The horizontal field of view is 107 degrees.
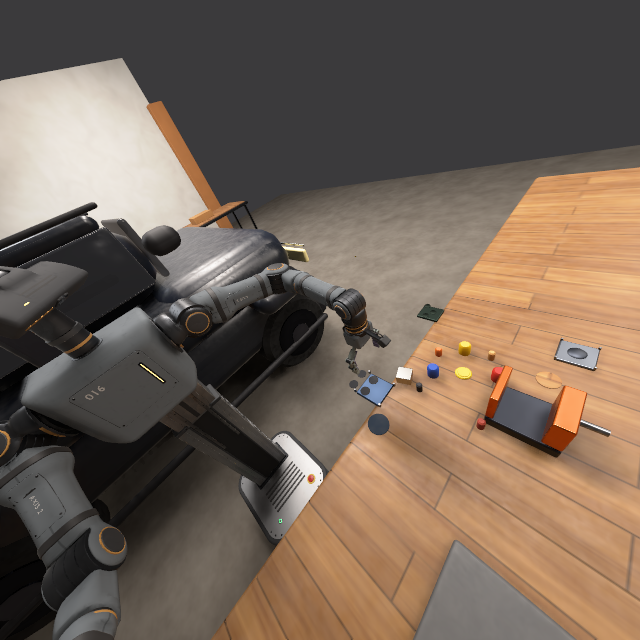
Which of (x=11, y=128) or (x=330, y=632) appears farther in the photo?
(x=11, y=128)

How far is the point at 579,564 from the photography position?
1.502 ft

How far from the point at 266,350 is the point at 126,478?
1581 mm

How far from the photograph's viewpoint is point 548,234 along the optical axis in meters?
1.178

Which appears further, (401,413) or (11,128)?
(11,128)

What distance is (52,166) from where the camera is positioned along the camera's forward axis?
4.207 metres

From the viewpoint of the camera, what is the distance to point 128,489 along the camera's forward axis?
1.853 meters

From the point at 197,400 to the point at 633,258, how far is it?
1.787 m

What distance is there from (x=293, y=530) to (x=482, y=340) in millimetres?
871

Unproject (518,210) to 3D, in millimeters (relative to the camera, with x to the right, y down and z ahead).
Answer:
(1202, -663, 1420)

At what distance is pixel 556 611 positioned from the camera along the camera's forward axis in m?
0.430

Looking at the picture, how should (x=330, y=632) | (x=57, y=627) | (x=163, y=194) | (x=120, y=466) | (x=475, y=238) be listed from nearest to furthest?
(x=57, y=627), (x=330, y=632), (x=120, y=466), (x=475, y=238), (x=163, y=194)

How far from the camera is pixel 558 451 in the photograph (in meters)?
0.563

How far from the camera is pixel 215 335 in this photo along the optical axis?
5.248ft

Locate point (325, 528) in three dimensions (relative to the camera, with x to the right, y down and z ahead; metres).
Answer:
(0.015, 0.552, 0.621)

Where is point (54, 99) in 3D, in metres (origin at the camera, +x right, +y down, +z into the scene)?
(-4.558, -3.786, 4.026)

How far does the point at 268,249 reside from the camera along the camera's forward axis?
1684 millimetres

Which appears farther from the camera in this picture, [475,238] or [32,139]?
[32,139]

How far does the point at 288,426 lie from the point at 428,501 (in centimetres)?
136.7

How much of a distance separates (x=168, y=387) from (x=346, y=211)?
5.144 m

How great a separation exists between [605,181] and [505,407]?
1.679 meters

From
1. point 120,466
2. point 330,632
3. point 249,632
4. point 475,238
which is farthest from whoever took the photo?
point 475,238

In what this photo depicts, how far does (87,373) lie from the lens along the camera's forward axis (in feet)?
1.697
